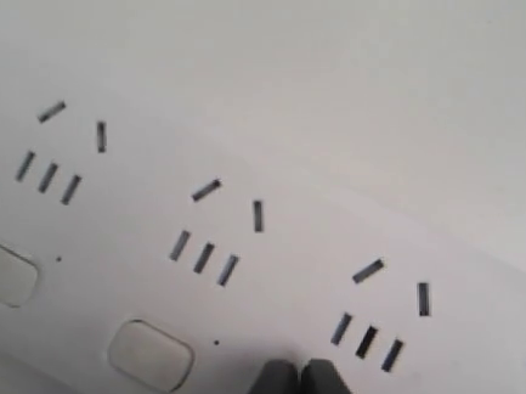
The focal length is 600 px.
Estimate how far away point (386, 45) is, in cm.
14.2
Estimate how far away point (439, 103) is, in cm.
14.0
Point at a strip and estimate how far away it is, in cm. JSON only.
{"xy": [304, 260], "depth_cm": 13.6}
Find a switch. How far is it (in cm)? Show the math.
Position in the image: (148, 356)
Edges: (113, 337), (187, 376)
Size in pixels = √((187 − 113)² + (376 − 337)²) = 84 px
True size ≈ 1.9 cm
Distance from the camera = focal length × true size ÷ size in pixels = 600 × 1.9 ÷ 84 = 13.6 cm
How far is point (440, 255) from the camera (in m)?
0.13
